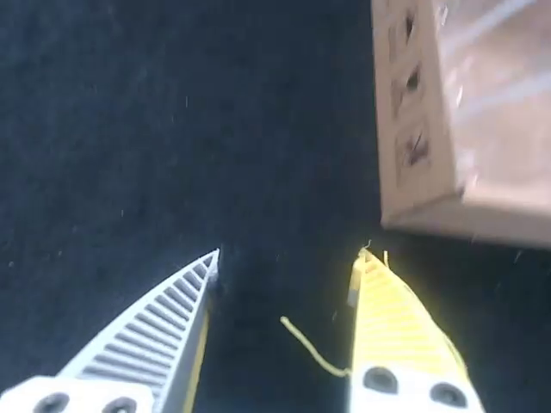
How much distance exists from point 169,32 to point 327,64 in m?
0.083

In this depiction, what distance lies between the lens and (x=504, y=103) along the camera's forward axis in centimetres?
23.1

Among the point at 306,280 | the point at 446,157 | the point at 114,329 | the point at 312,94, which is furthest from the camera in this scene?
the point at 312,94

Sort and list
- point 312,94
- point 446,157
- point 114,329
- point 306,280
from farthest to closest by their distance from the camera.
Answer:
1. point 312,94
2. point 306,280
3. point 446,157
4. point 114,329

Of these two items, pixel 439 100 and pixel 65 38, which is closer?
pixel 439 100

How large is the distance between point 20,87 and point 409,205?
6.78 inches

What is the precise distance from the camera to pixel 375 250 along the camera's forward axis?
0.182 m

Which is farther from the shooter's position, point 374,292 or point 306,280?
point 306,280

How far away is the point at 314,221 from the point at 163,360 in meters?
0.107

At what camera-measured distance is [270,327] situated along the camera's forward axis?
16.0cm

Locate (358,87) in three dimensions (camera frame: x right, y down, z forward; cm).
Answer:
(4.9, -6.1, 21.1)

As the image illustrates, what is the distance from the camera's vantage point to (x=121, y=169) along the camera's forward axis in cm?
16.6

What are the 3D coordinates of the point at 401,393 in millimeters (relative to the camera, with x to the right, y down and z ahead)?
(25, 36, 74)

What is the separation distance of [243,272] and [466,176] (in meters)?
0.093

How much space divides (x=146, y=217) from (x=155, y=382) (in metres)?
0.092

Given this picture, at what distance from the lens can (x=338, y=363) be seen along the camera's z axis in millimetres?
162

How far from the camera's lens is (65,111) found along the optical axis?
0.551 ft

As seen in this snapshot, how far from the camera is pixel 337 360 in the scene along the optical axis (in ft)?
0.532

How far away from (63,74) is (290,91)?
10.5 cm

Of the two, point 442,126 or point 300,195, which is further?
point 300,195

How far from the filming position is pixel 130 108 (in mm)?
175

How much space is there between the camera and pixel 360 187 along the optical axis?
0.191 m

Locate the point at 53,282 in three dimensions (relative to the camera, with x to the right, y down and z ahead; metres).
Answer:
(-0.080, 0.030, 0.147)
